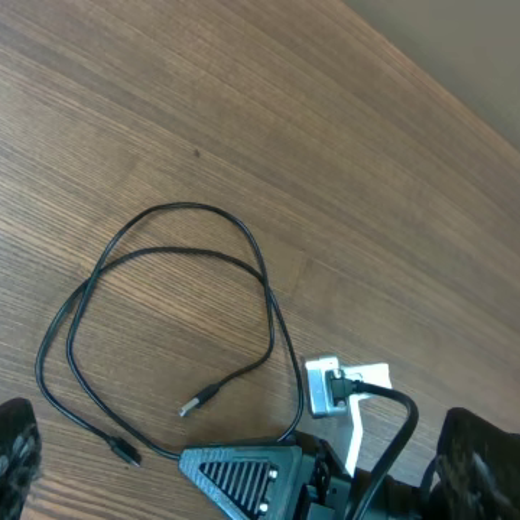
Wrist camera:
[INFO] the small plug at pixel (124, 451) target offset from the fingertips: left: 0.076 m / down: 0.168 m / forward: 0.143 m
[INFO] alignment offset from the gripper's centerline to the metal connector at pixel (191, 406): left: 0.037 m / down: 0.165 m
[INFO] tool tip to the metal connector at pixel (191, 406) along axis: 0.181 m
